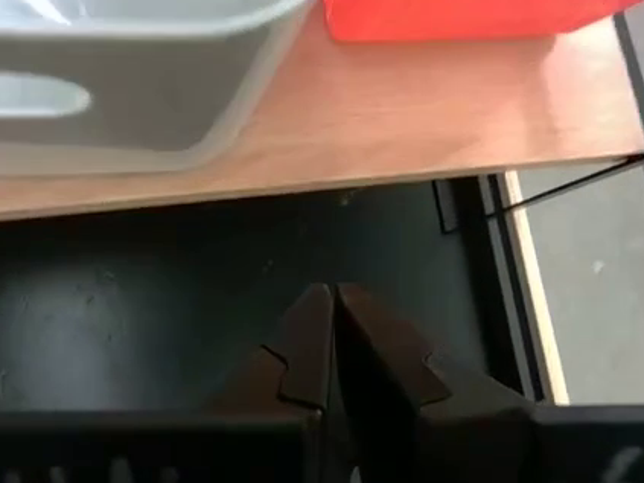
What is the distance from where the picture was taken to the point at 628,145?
7.07 inches

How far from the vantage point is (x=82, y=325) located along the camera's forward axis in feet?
0.83

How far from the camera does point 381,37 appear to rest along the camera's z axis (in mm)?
159

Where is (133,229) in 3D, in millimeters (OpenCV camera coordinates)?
(-104, -7, 270)

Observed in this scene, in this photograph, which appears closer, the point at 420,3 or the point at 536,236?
the point at 420,3

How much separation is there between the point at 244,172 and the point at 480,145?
0.08 meters

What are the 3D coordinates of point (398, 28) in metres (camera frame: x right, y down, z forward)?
(0.023, -0.066, 0.154)

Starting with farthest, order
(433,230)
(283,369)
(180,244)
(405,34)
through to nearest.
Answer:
(433,230)
(180,244)
(405,34)
(283,369)

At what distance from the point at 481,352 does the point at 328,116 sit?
210mm

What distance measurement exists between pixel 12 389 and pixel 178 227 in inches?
4.56

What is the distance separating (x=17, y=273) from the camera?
0.25 metres

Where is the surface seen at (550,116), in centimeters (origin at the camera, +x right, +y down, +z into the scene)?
(7.9, -4.3, 17.4)

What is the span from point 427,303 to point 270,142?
0.618 feet

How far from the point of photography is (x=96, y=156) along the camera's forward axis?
12.8cm

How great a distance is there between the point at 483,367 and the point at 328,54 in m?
0.22

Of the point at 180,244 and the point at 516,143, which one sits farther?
the point at 180,244

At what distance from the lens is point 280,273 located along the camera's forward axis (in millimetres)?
286

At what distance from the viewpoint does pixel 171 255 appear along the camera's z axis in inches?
10.72

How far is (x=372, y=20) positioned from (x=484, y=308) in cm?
21.6

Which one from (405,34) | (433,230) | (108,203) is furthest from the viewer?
(433,230)

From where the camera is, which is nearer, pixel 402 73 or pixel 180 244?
pixel 402 73

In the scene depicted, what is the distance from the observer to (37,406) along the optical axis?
243mm

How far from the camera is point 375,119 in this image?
15.7 centimetres
